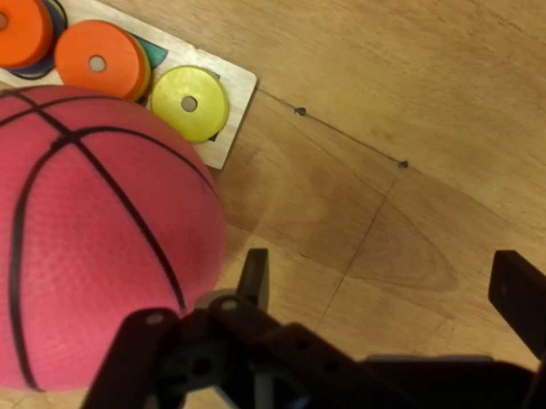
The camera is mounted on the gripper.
(1) Which of the point at [220, 322] and the point at [464, 155] is the camera farther from?
Solution: The point at [464, 155].
(2) Where along the depth axis is the point at [60, 49], counting from the camera?
Solution: Around 18.8 centimetres.
(3) Is the point at [393, 34] in front of the ball at [78, 243], as seen from the camera?
Solution: No.
(4) Farther one, the point at [131, 47] or the point at [474, 136]?
Solution: The point at [474, 136].
(5) Q: distance between the point at [483, 318] and the ball at [78, 243]?
Solution: Around 24.6 centimetres.
(6) So how far away from us is the point at [483, 318] in this picture?
Solution: Around 26.3 centimetres.
